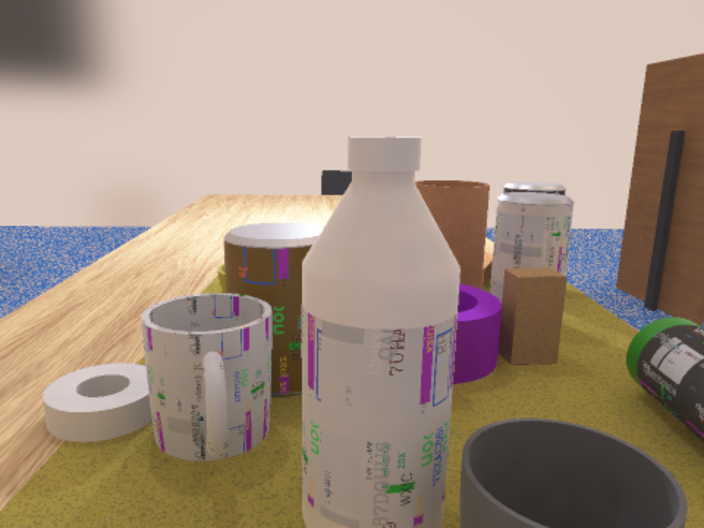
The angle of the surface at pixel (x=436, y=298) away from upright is 0°.
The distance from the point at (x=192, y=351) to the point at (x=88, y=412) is 8.5 centimetres.
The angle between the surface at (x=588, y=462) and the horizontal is 88°.
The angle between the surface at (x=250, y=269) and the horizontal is 90°.
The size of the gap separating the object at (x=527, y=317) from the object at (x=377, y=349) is 17.4 centimetres.
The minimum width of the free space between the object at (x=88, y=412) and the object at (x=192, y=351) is 0.6 centimetres.
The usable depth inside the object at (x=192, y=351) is 7.1 centimetres.
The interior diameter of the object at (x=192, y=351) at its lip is 6.5 centimetres.
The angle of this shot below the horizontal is 14°.
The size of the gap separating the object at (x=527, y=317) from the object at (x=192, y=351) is 19.7 centimetres.
